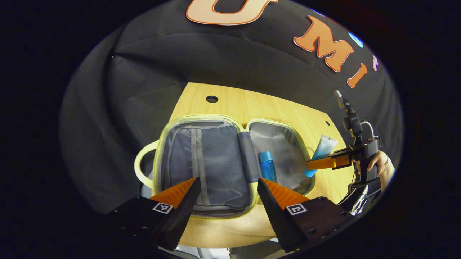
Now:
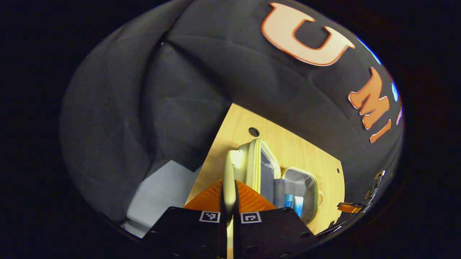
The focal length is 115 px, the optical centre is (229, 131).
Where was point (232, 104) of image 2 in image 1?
[188, 83]
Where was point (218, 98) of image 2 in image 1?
[174, 82]
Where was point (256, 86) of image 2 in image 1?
[197, 59]
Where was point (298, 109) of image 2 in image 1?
[248, 66]
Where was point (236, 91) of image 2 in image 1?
[185, 71]
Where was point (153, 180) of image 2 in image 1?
hidden
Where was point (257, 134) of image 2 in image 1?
[216, 100]
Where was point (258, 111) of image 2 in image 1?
[213, 82]
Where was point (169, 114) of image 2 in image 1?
[138, 112]
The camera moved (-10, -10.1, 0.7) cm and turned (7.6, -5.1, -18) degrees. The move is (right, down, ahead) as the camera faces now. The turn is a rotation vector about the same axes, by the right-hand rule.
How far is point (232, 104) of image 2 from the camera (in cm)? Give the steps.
Match in image 1: (188, 83)
Lens distortion: too large to triangulate
Estimated depth ≈ 58.0 cm
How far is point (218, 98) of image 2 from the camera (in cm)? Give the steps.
Match in image 1: (174, 82)
Lens distortion: too large to triangulate
Estimated depth ≈ 54.3 cm
